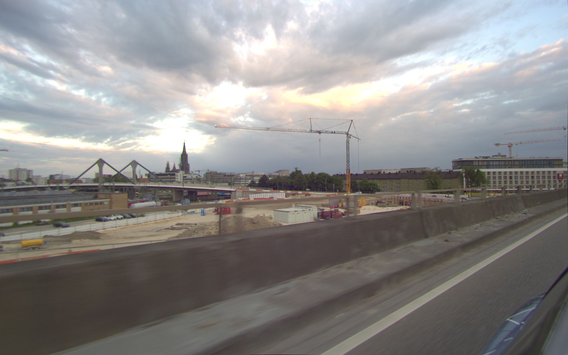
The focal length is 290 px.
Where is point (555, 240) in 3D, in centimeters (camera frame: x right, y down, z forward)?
(640, 150, 684)

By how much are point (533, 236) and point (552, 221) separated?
3.62 m

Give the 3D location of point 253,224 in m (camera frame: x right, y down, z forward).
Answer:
(-4.42, 7.95, 48.68)

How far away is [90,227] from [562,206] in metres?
85.9

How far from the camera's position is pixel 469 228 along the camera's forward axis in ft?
23.4

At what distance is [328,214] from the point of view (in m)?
78.7

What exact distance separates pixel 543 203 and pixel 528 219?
260 inches

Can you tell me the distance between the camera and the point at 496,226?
294 inches

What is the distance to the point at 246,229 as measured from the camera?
4684cm

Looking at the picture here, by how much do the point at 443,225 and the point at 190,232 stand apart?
45.4 m

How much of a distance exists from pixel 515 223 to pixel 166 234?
6170 centimetres

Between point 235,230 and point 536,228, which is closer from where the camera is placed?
point 536,228

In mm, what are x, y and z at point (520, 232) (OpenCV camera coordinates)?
(6492, 1503, 7934)

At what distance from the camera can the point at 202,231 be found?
46.2 m

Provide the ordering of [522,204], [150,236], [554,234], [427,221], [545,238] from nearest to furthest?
1. [427,221]
2. [545,238]
3. [554,234]
4. [522,204]
5. [150,236]

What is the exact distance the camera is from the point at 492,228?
24.1 feet

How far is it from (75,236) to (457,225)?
70.5 m

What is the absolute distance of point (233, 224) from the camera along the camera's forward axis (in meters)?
47.8

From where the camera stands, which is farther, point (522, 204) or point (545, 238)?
point (522, 204)

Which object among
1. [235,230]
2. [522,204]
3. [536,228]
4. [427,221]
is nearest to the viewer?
[427,221]

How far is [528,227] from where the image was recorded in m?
8.73

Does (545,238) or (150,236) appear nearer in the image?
(545,238)

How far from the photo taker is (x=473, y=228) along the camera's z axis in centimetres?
725
